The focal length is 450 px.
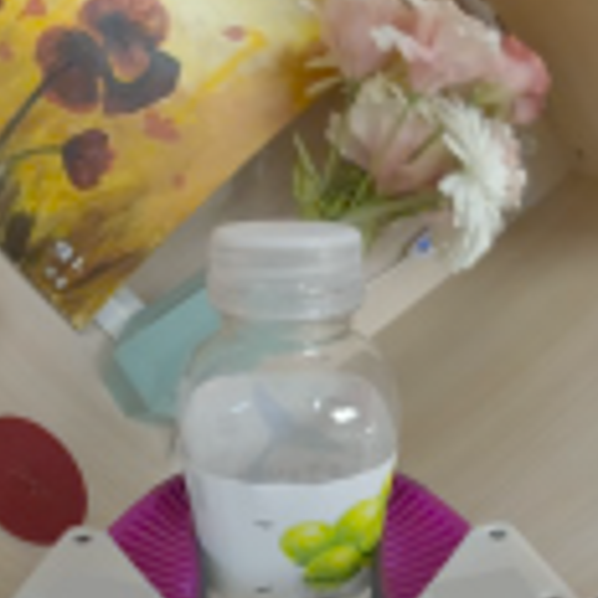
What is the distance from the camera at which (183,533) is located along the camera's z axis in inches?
4.16

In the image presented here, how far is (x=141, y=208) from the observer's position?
13.66 inches

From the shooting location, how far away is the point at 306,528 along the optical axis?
0.095 m

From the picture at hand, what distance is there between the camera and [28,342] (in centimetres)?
30.9

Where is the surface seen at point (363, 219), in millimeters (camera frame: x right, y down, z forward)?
(45, -56, 310)

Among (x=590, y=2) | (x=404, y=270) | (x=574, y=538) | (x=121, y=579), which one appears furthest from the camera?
(x=404, y=270)

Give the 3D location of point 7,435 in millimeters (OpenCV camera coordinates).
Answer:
(-185, 89, 235)

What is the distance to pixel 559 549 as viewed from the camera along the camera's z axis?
0.202 meters

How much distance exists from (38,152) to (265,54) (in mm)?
206

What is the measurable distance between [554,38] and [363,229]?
0.843 ft

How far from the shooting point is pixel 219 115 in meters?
0.343

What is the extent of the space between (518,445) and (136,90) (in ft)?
1.304

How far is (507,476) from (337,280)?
0.251 meters

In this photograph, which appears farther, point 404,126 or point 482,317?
point 482,317

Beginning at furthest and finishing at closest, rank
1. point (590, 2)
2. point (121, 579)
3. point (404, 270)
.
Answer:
point (404, 270)
point (590, 2)
point (121, 579)

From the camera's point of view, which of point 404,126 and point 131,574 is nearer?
point 131,574

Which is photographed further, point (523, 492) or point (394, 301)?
point (394, 301)

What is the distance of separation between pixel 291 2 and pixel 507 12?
21.0cm

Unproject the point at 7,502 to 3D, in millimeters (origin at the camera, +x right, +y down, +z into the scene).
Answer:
(-169, 122, 203)

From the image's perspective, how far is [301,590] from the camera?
10.2 centimetres

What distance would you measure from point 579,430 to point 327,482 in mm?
249

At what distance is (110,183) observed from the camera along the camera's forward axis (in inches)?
13.16

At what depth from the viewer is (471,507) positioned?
272 millimetres
